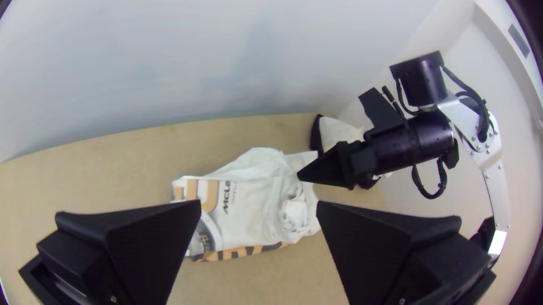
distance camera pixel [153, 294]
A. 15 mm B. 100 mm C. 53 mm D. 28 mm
C

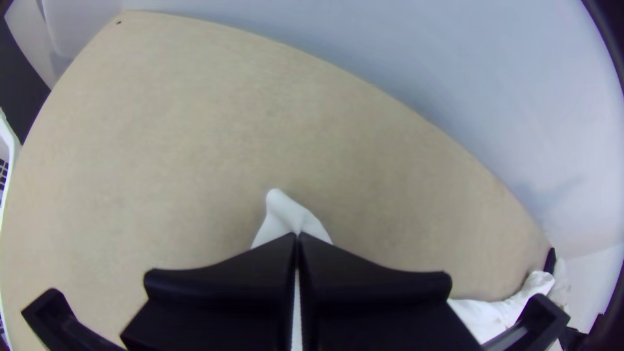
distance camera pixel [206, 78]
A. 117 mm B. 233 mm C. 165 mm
C

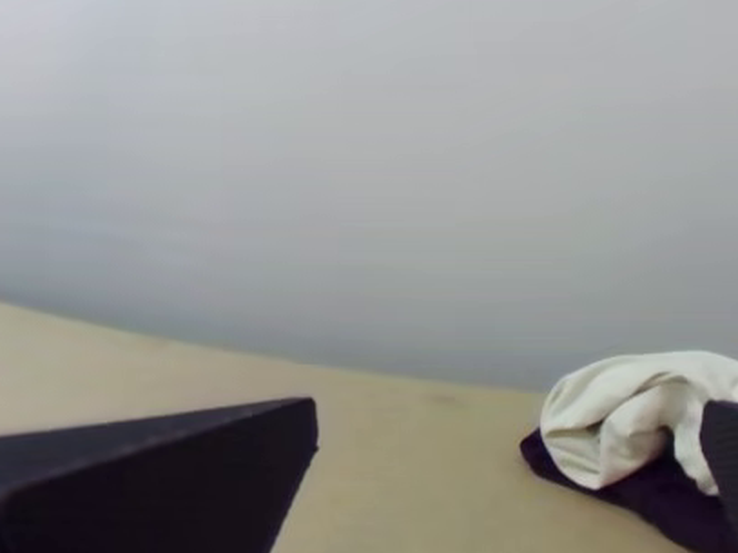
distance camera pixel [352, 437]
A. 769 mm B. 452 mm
B

